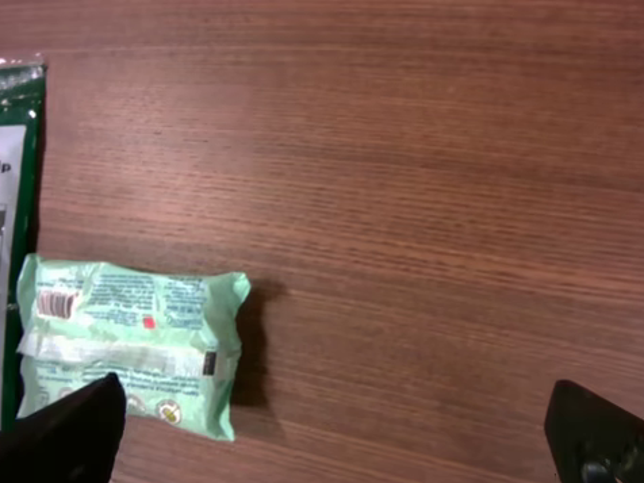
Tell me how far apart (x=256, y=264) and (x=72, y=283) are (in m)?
0.095

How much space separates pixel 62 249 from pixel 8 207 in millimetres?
38

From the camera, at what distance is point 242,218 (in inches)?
9.13

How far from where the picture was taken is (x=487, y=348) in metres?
0.200

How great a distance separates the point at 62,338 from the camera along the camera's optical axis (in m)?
0.227

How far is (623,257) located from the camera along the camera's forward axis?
0.191 m

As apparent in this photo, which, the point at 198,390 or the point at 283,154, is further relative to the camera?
the point at 283,154

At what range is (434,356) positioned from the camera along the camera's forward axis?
20.5 cm

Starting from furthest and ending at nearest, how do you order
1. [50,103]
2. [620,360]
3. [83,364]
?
[50,103] → [83,364] → [620,360]

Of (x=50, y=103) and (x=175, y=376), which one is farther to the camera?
(x=50, y=103)

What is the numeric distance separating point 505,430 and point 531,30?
190 millimetres

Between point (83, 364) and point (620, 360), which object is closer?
point (620, 360)

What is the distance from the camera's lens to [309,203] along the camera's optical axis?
22.5 cm

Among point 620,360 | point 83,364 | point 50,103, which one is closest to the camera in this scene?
point 620,360

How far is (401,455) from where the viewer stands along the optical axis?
205mm

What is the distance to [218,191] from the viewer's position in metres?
0.236

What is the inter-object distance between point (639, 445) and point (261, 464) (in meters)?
0.190

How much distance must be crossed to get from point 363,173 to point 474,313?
86 mm

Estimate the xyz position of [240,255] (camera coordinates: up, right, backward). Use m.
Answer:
(-0.007, -0.042, -0.230)

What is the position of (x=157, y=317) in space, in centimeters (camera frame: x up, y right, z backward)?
(-3.6, -7.7, -20.9)

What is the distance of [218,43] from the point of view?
9.61 inches

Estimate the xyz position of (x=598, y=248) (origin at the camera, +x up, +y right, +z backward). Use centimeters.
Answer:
(-0.3, 12.5, -19.3)

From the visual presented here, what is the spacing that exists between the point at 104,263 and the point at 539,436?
0.225 meters
